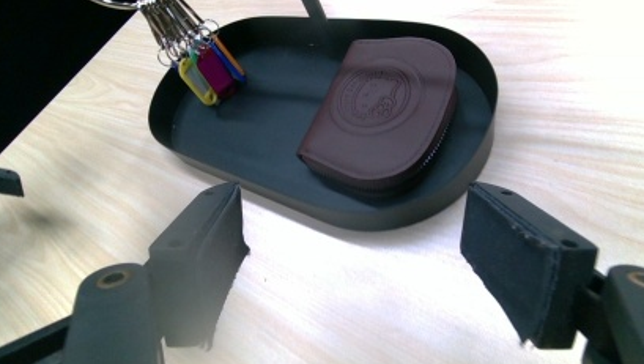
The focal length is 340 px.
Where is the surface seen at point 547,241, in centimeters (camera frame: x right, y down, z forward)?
(4.6, 1.2, 6.9)

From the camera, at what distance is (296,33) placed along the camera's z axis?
31.8 centimetres

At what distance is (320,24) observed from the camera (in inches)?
10.75

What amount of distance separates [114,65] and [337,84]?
36.9cm

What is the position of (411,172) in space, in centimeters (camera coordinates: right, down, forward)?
(5.2, -0.5, 19.7)

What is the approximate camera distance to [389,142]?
20.3cm

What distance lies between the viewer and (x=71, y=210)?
32.7 centimetres

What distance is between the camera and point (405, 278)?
190 mm

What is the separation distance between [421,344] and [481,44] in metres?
0.212

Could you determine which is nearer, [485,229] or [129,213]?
[485,229]

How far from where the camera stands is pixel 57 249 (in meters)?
0.305

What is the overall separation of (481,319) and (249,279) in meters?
0.137

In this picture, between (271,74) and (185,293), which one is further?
(271,74)

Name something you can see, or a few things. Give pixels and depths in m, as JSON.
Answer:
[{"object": "dark brown pouch", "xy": [383, 112], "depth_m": 0.213}]

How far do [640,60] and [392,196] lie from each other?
0.552ft

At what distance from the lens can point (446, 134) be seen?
0.730 feet

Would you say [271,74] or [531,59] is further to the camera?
[271,74]

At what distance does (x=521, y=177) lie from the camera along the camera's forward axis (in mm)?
195
